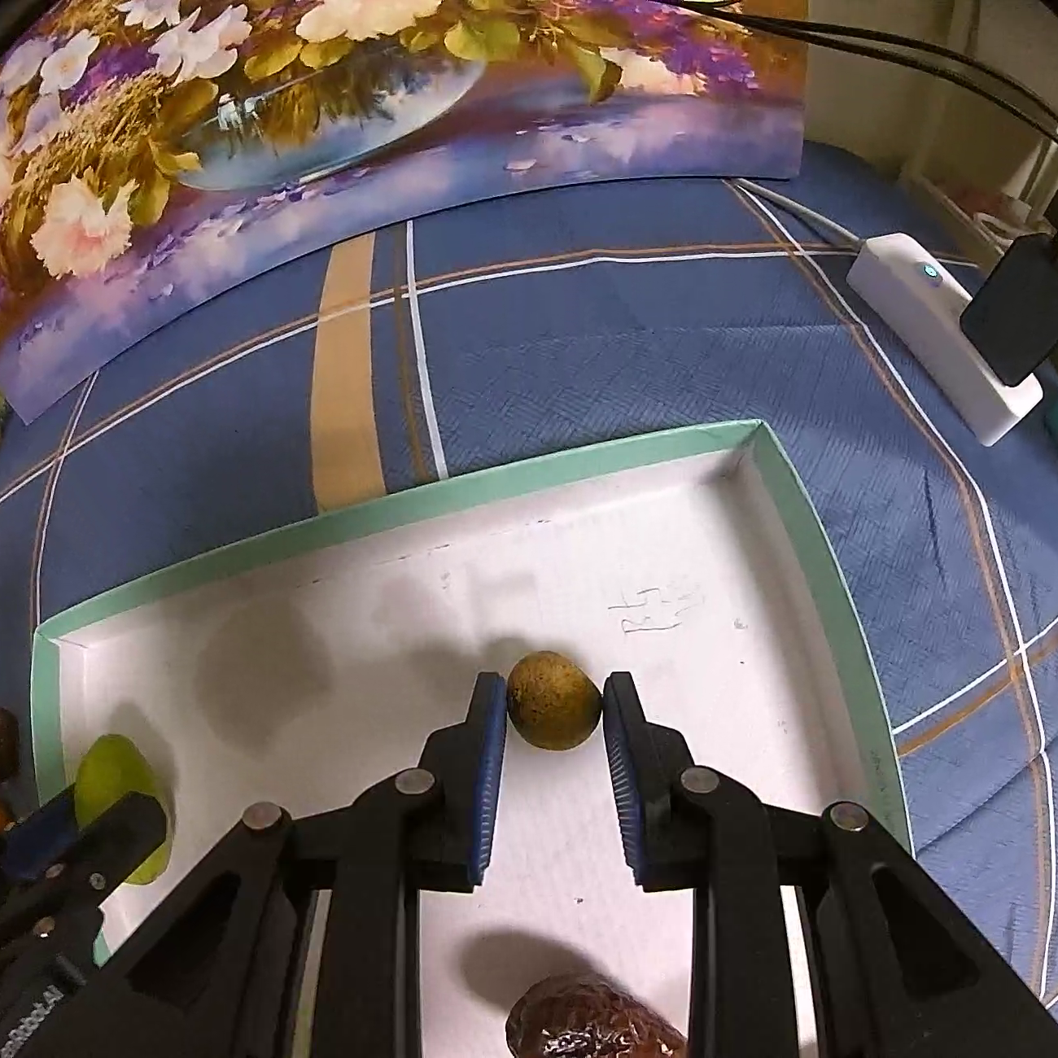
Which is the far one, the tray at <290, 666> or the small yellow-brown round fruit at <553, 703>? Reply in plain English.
Of the two, the tray at <290, 666> and the small yellow-brown round fruit at <553, 703>, the farther is the tray.
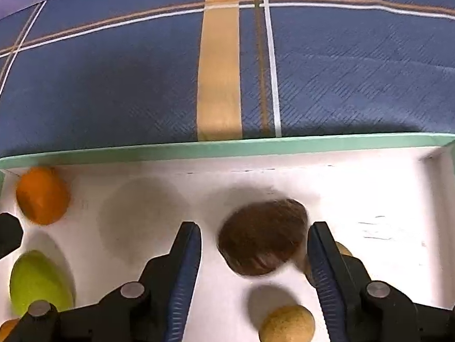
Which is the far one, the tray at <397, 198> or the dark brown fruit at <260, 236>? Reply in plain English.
Of the two, the tray at <397, 198> and the dark brown fruit at <260, 236>, the farther is the tray.
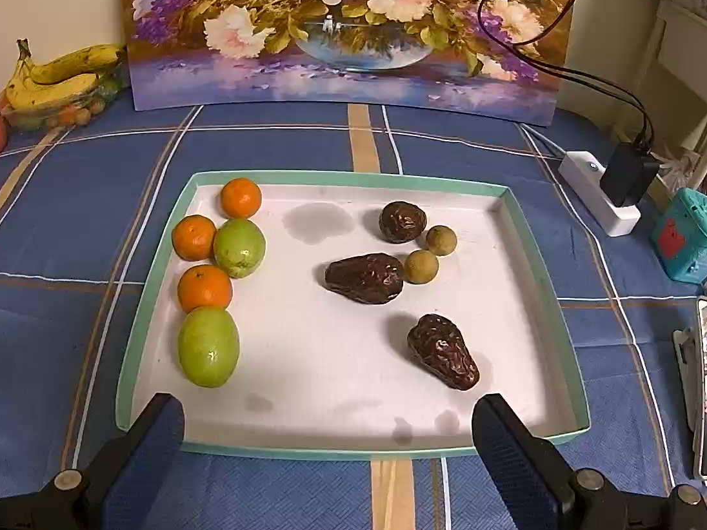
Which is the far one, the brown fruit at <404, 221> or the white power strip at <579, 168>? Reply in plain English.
Of the two, the brown fruit at <404, 221> and the white power strip at <579, 168>, the farther is the white power strip.
